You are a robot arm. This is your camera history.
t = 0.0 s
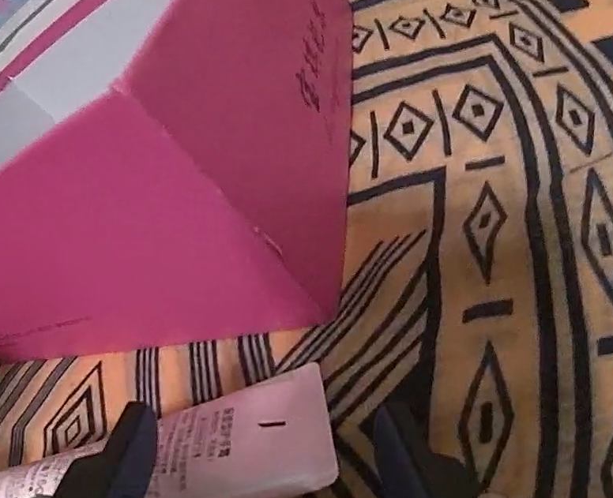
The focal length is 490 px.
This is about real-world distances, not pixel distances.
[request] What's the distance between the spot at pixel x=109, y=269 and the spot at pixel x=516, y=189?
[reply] approximately 141 millimeters
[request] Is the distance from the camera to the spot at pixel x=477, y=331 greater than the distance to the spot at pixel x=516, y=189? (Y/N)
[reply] N
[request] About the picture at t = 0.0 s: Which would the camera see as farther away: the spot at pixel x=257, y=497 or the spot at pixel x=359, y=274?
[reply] the spot at pixel x=359, y=274
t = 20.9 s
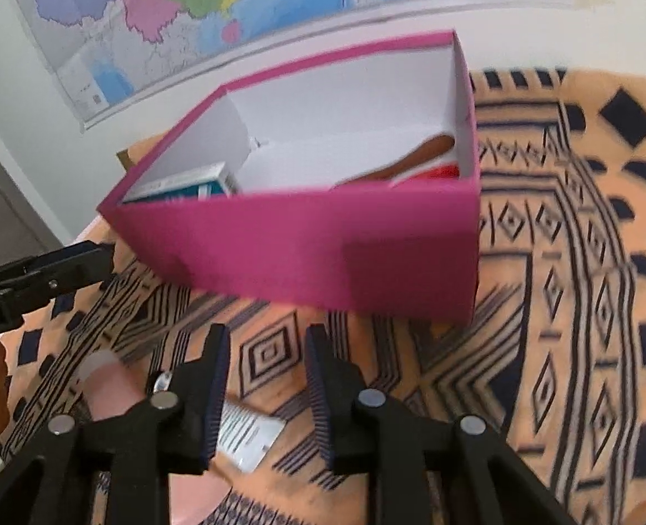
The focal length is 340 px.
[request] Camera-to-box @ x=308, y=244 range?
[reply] approximately 185 millimeters
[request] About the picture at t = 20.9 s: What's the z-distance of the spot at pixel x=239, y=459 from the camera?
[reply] approximately 169 millimeters
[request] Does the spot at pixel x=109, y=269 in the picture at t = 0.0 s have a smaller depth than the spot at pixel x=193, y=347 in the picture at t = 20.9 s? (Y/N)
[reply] Y
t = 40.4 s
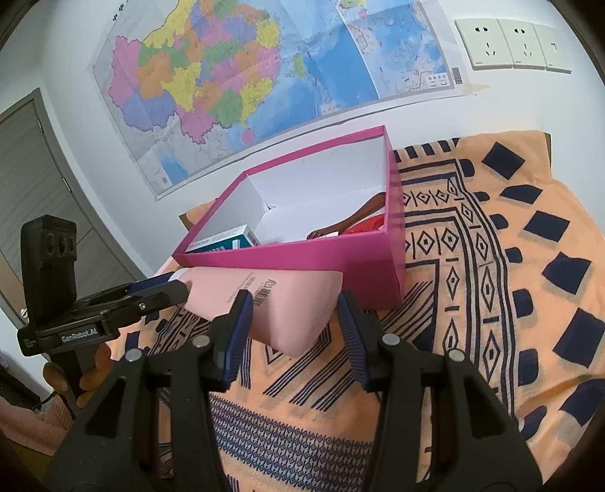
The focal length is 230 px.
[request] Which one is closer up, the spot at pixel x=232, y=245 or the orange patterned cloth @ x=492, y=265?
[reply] the orange patterned cloth @ x=492, y=265
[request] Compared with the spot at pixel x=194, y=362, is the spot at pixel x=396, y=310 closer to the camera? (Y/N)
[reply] N
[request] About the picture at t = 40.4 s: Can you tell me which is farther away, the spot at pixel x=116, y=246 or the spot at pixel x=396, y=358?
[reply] the spot at pixel x=116, y=246
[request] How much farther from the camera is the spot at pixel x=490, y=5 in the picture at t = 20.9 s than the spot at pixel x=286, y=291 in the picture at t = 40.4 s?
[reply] 115 millimeters
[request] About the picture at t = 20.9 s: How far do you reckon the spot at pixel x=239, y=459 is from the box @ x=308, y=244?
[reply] approximately 130 millimeters
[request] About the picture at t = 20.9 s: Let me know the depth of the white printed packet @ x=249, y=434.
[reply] approximately 176 millimeters
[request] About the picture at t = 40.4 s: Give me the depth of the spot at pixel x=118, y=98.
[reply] approximately 490 millimeters
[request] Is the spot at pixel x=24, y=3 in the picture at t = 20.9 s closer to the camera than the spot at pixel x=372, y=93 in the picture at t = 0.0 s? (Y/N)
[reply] N
